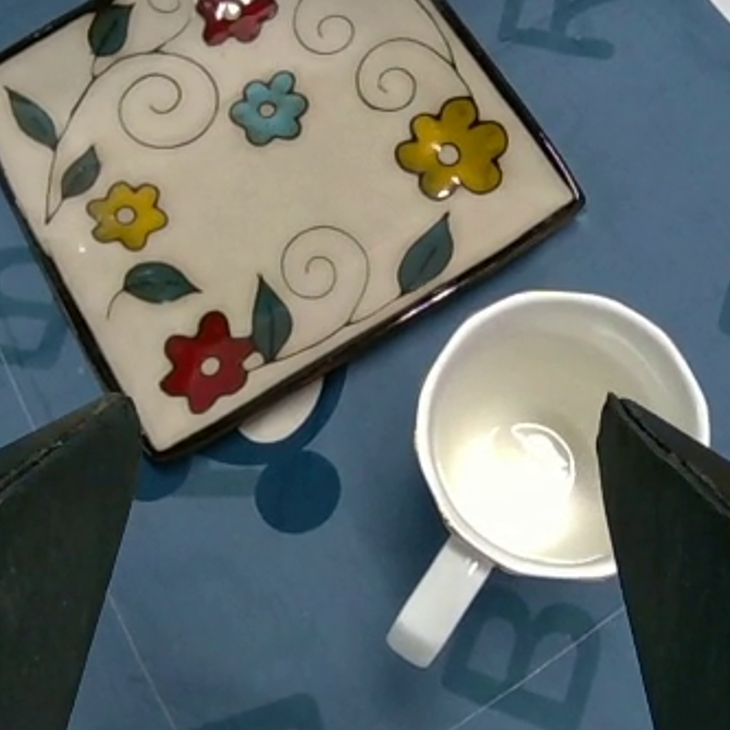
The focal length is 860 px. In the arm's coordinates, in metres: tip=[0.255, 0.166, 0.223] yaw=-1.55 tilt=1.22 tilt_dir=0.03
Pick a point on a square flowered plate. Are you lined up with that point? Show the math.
Square flowered plate: pixel (259, 154)
Where the gripper would land if lowered vertically: (400, 533)
Offset right in the image ≈ -0.064 m
Offset up in the image ≈ 0.164 m
Image right, in the arm's axes = (cos(yaw), sin(yaw)) = (cos(-1.55), sin(-1.55)) = (0.021, -1.000)
Image up, in the arm's axes = (-sin(yaw), cos(yaw)) = (1.000, 0.021)
Move = offset right × image right + offset up × image up = -0.064 × (0.021, -1.000) + 0.164 × (1.000, 0.021) = (0.163, 0.067) m
New position = tip + move = (0.255, 0.166) + (0.163, 0.067) = (0.418, 0.233) m
Length of the move = √(0.163² + 0.067²) = 0.176 m
Lined up (within 0.02 m)? 0.176 ≥ 0.02, so no
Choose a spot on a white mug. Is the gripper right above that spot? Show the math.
White mug: pixel (518, 386)
Where the gripper would land if lowered vertically: (400, 533)
Offset right in the image ≈ 0.044 m
Offset up in the image ≈ 0.046 m
Image right, in the arm's axes = (cos(yaw), sin(yaw)) = (cos(-1.55), sin(-1.55)) = (0.021, -1.000)
Image up, in the arm's axes = (-sin(yaw), cos(yaw)) = (1.000, 0.021)
Move = offset right × image right + offset up × image up = 0.044 × (0.021, -1.000) + 0.046 × (1.000, 0.021) = (0.047, -0.043) m
New position = tip + move = (0.255, 0.166) + (0.047, -0.043) = (0.302, 0.123) m
Length of the move = √(0.047² + (-0.043)²) = 0.064 m
Lined up (within 0.02 m)? 0.064 ≥ 0.02, so no
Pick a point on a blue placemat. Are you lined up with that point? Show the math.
Blue placemat: pixel (244, 704)
Where the gripper would land if lowered vertically: (400, 533)
Offset right in the image ≈ -0.058 m
Offset up in the image ≈ -0.065 m
Image right, in the arm's axes = (cos(yaw), sin(yaw)) = (cos(-1.55), sin(-1.55)) = (0.021, -1.000)
Image up, in the arm's axes = (-sin(yaw), cos(yaw)) = (1.000, 0.021)
Move = offset right × image right + offset up × image up = -0.058 × (0.021, -1.000) + (-0.065) × (1.000, 0.021) = (-0.066, 0.057) m
New position = tip + move = (0.255, 0.166) + (-0.066, 0.057) = (0.189, 0.223) m
Length of the move = √((-0.066)² + 0.057²) = 0.087 m
Lined up (within 0.02 m)? 0.087 ≥ 0.02, so no
